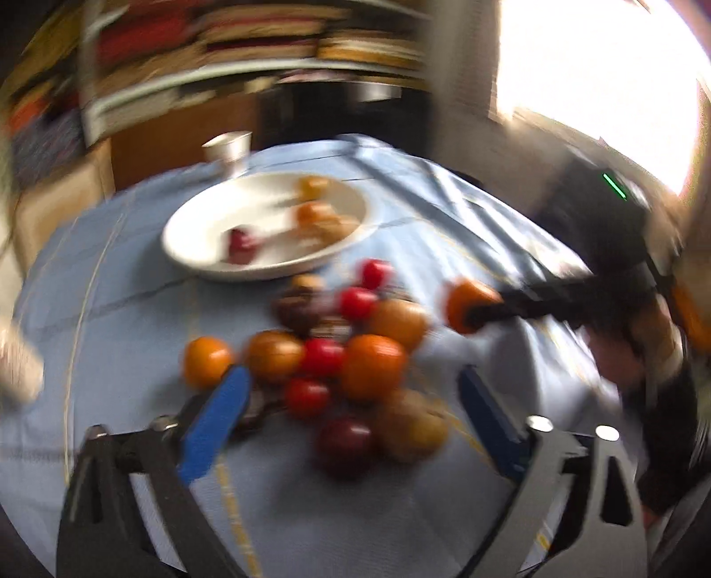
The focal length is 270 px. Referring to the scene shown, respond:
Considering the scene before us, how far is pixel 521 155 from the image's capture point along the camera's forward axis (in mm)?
1150

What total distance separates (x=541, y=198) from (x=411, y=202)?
123.1cm

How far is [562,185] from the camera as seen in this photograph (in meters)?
0.921

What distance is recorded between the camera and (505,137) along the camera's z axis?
46.33 inches

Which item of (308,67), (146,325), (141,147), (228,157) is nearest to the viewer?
(146,325)

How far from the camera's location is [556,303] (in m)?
0.126

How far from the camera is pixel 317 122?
1.167m

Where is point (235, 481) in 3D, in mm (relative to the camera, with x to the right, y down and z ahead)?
(-72, 117, 128)

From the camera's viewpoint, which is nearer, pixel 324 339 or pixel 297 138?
pixel 324 339

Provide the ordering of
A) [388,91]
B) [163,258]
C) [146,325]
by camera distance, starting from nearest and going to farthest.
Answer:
[146,325] < [163,258] < [388,91]

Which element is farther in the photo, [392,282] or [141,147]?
[141,147]

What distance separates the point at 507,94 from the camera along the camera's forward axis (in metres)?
1.018

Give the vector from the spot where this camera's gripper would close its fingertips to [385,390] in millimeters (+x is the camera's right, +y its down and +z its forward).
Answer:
(21, 25, 29)

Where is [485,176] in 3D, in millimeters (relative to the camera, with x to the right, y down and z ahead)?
(812, -703, 1405)

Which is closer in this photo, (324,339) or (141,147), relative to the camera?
(324,339)

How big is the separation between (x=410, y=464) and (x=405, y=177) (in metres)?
0.497

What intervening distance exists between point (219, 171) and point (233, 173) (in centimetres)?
3.1

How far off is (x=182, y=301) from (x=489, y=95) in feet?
5.224

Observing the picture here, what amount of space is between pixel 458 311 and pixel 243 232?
20.6cm

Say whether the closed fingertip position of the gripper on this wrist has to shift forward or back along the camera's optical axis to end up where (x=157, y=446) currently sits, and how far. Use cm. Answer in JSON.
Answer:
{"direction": "back", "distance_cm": 7.7}

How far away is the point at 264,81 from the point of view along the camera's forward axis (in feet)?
3.447

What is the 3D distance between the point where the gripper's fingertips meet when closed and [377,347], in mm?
39

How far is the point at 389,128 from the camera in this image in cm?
136.8

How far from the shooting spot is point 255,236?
0.257 m

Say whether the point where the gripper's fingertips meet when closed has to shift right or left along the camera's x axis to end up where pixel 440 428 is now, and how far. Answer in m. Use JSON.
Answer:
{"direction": "right", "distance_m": 0.050}

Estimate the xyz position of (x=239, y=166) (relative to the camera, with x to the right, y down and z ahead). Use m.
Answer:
(-0.227, -0.256, 0.477)

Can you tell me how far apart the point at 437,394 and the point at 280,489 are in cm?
12.7
